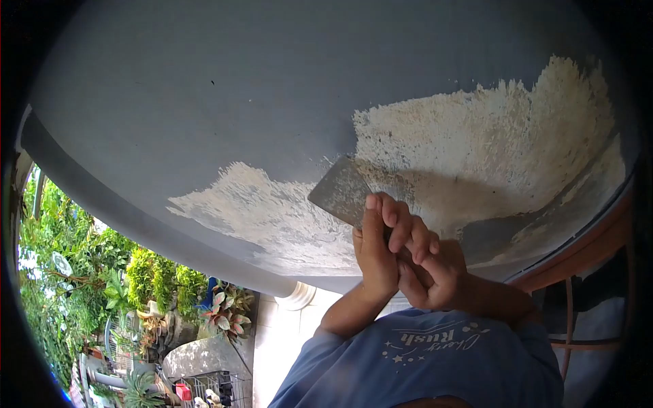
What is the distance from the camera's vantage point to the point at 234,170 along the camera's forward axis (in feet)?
0.785

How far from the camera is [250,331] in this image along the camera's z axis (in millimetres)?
1748

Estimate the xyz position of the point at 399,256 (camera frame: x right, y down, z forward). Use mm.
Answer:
(72, 47, 199)

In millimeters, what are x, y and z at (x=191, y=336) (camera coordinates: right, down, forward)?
(-2155, 1983, 2302)

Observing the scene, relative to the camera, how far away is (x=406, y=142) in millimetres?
182

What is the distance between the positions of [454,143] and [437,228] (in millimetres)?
207

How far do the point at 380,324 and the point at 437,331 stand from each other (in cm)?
9.6

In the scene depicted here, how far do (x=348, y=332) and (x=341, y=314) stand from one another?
1.40 inches

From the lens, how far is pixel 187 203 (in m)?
0.329

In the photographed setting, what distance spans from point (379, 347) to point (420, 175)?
231 mm

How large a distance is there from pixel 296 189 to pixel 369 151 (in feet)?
0.366

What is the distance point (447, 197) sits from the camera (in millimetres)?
256

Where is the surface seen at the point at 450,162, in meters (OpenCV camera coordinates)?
(0.133, -0.052, 0.197)

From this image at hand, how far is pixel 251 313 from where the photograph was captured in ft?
6.234

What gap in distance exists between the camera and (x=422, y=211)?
295mm

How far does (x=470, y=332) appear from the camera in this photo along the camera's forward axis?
0.631 ft

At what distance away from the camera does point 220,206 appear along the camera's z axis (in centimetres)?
33.2

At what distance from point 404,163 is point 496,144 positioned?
0.355 ft
